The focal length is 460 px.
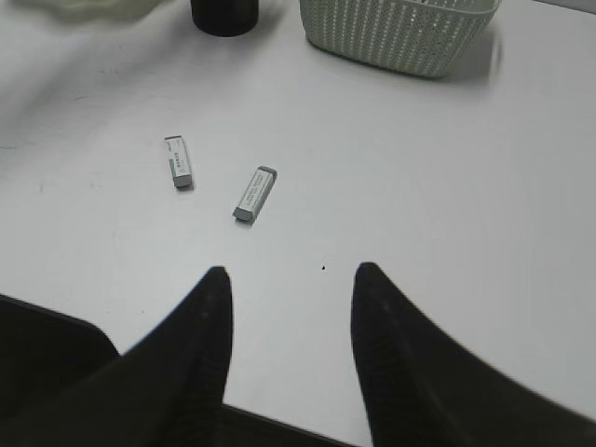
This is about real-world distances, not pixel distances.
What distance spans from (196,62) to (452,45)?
257mm

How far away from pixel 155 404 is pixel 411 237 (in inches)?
13.15

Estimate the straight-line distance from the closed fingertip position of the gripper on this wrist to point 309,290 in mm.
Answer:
228

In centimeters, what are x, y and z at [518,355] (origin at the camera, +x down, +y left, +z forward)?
(10.6, -15.5, 32.9)

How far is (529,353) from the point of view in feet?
1.083

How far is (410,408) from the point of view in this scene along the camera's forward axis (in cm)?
7.4

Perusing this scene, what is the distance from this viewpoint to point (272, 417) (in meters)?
0.295

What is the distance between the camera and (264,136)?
16.89 inches

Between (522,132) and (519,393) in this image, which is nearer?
(519,393)

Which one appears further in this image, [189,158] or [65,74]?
[65,74]

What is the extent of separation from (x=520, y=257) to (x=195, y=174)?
28.0 cm

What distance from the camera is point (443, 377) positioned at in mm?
72

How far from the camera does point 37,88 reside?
1.454 feet

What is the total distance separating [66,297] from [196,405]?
295 millimetres

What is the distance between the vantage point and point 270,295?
0.341m

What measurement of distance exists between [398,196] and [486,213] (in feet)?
0.251

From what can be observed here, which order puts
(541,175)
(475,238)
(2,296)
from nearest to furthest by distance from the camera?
(2,296) → (475,238) → (541,175)

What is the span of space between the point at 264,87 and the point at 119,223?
200 millimetres

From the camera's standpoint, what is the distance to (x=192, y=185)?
0.392 m

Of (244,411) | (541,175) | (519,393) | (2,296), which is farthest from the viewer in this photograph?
(541,175)

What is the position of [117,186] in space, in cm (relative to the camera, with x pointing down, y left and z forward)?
(-1.7, 15.3, 38.6)

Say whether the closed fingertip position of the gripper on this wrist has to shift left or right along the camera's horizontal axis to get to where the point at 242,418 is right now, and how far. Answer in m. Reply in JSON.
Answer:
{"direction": "left", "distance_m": 0.036}

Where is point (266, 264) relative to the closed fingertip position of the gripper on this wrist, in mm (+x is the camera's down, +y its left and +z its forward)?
(20, 25, 234)

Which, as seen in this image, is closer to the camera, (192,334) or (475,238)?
(192,334)

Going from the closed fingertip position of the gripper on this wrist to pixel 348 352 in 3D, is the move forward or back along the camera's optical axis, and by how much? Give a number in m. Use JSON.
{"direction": "forward", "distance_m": 0.200}

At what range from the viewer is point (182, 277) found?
34.5 centimetres

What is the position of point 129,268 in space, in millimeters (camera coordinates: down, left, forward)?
(47, 128, 346)
